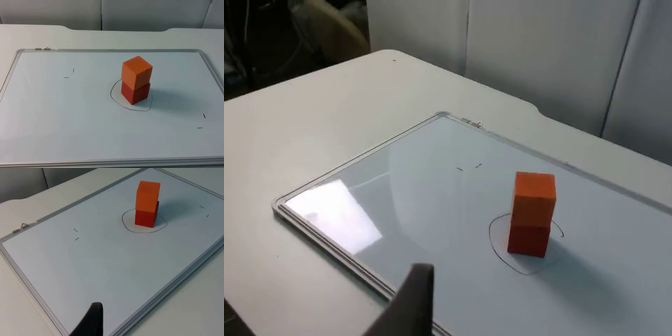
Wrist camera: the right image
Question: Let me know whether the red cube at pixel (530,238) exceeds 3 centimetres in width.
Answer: yes

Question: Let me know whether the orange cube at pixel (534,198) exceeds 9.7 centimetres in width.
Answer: no

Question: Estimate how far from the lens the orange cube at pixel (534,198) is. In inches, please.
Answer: around 19.8 inches

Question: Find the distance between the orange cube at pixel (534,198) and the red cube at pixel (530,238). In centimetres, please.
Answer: around 6.6 centimetres

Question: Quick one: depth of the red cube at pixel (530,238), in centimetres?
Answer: around 54.0 centimetres

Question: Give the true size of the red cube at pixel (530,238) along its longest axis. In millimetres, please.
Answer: around 109 millimetres

